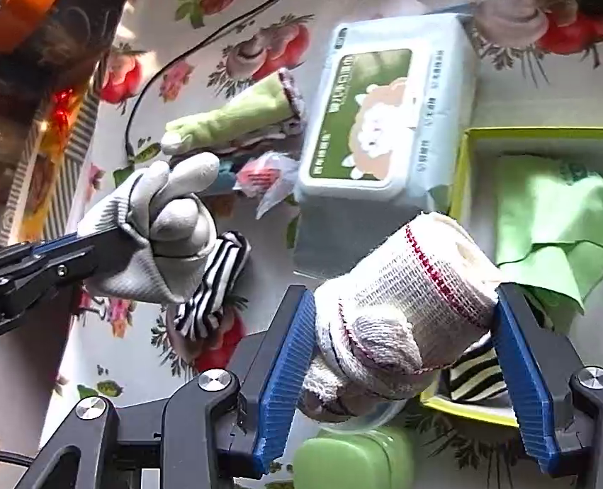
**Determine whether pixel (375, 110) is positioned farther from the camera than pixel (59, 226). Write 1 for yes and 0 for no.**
0

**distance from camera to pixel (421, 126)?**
20.8 cm

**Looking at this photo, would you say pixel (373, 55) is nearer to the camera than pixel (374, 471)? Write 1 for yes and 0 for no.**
0

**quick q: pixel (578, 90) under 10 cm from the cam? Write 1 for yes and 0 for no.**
0

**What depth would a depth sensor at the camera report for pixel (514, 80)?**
24.5 cm

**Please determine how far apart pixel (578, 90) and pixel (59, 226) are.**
61.4 cm

